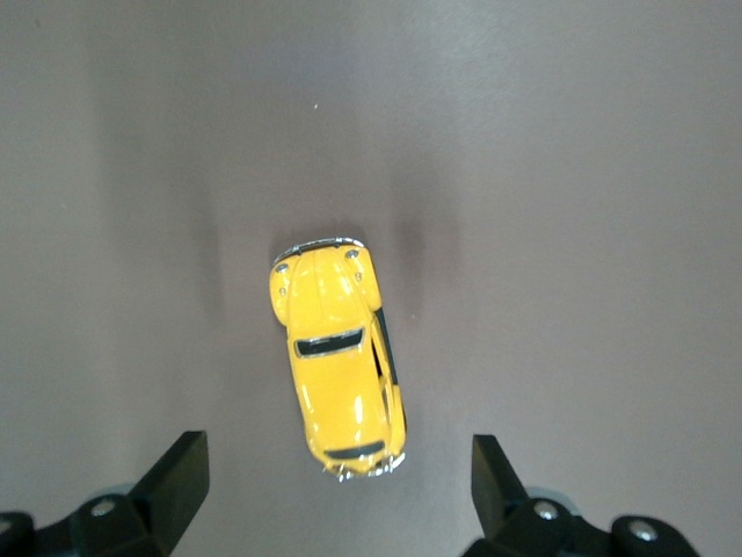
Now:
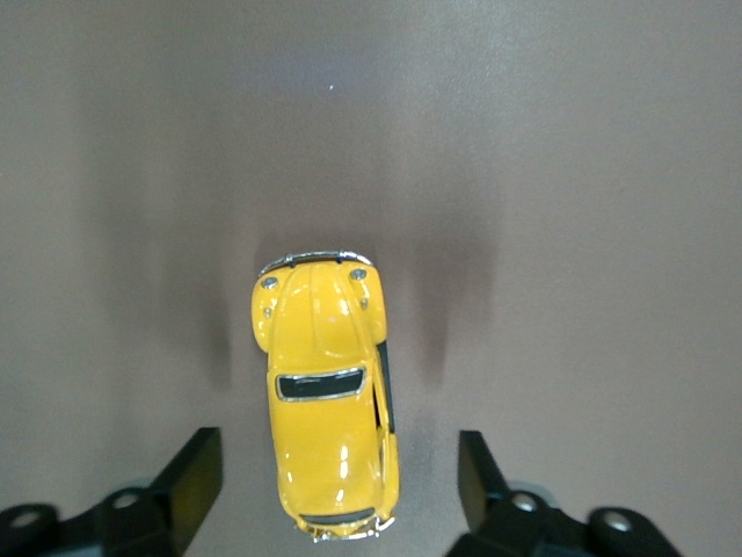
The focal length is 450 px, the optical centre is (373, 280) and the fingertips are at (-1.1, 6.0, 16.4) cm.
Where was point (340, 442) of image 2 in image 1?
[350, 389]
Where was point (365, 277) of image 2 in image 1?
[358, 256]
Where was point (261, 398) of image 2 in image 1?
[284, 361]
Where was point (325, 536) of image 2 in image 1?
[348, 475]
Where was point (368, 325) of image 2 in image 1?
[363, 294]
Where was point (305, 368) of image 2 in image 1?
[316, 332]
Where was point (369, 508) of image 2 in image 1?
[380, 441]
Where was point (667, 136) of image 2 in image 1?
[604, 113]
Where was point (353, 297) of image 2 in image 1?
[349, 273]
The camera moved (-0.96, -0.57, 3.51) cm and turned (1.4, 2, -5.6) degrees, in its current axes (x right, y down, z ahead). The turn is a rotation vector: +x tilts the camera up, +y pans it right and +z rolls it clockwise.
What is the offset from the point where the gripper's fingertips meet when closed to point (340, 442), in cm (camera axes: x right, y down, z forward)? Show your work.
Same point in image 1: (350, 389)
Lens distortion: small
Without the rotation = (350, 389) rotated by (-1.4, -2, 5.6) degrees = (323, 397)
Shift in y = 397 − 442 = -45 px
Pixels from centre = 397 − 280 = 117 px
Depth = (focal length × move down − pixels from centre × move ahead) ÷ shift = (450 × (-0.57) − 117 × 3.51) ÷ (-45) = (-256.5 − 410.67) ÷ (-45) = -667.17 ÷ (-45) = 14.8 cm
Right of the camera = (x − centre x) × depth ÷ focal length = (340 − 373) × 14.8 ÷ 450 = -1.1 cm
Down from the camera = (y − centre y) × depth ÷ focal length = (442 − 280) × 14.8 ÷ 450 = 5.3 cm
From the fingertips = (right, down, depth) − fingertips = (-1.1, 5.3, 14.8) − (-1.1, 6.0, 16.4) = (0.0, -0.7, -1.6) cm
If I closed now, would that point be between the fingertips? yes
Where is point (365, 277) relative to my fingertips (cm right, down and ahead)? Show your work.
Same point in image 1: (358, 256)
Lens distortion: small
Without the rotation = (358, 256) rotated by (-1.4, -2, 5.6) degrees = (344, 265)
Shift in x = 344 − 365 = -21 px
Pixels from centre = 344 − 373 = -29 px
Depth = (focal length × move right − pixels from centre × move ahead) ÷ shift = (450 × (-0.96) − (-29) × 3.51) ÷ (-21) = (-432 − (-101.79)) ÷ (-21) = -330.21 ÷ (-21) = 15.7 cm
Right of the camera = (x − centre x) × depth ÷ focal length = (365 − 373) × 15.7 ÷ 450 = -0.3 cm
Down from the camera = (y − centre y) × depth ÷ focal length = (277 − 280) × 15.7 ÷ 450 = -0.1 cm
From the fingertips = (right, down, depth) − fingertips = (-0.3, -0.1, 15.7) − (-1.1, 6.0, 16.4) = (0.8, -6.1, -0.7) cm
If I closed now, would that point be between the fingertips? no
